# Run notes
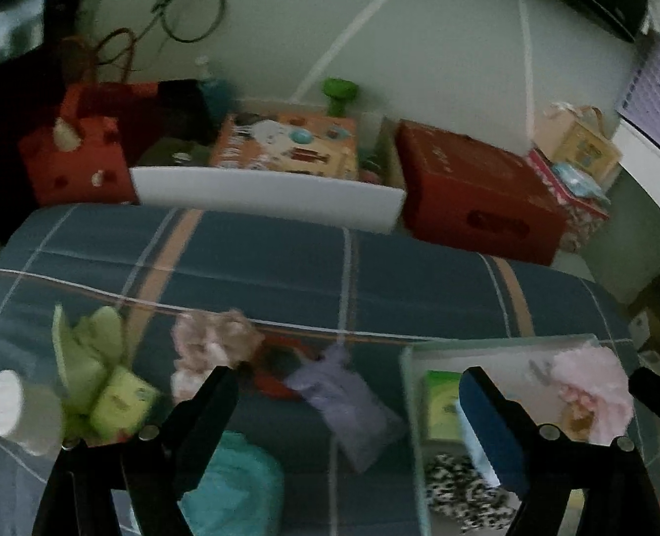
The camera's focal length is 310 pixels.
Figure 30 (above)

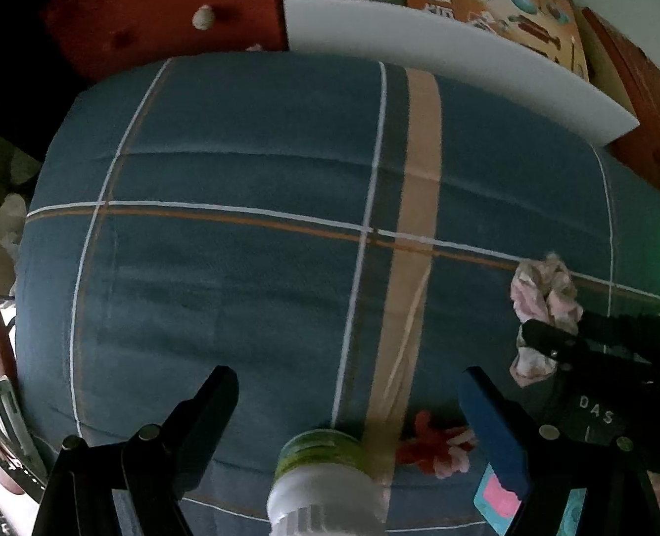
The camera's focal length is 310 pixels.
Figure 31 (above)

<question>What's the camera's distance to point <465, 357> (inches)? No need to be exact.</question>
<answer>about 7 inches</answer>
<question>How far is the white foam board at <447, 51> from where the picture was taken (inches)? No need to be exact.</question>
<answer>about 8 inches</answer>
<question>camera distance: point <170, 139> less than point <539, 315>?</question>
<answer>no</answer>
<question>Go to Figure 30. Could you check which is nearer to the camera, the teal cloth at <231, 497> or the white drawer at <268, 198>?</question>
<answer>the teal cloth</answer>
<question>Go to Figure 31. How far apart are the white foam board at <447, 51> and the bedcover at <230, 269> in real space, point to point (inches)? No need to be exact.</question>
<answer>about 10 inches</answer>
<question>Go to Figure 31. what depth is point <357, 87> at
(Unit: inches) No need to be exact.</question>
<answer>about 8 inches</answer>
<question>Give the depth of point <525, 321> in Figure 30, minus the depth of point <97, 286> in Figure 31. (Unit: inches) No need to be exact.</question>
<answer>6 inches</answer>
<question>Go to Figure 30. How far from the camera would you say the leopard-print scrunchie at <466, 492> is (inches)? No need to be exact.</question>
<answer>about 7 inches</answer>
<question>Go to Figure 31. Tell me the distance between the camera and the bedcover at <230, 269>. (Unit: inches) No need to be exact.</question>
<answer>about 7 inches</answer>
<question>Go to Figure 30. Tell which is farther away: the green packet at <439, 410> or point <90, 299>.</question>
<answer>point <90, 299></answer>
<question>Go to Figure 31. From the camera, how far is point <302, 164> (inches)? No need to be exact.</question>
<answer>about 8 inches</answer>
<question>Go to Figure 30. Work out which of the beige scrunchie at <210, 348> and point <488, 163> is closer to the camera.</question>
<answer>the beige scrunchie at <210, 348></answer>
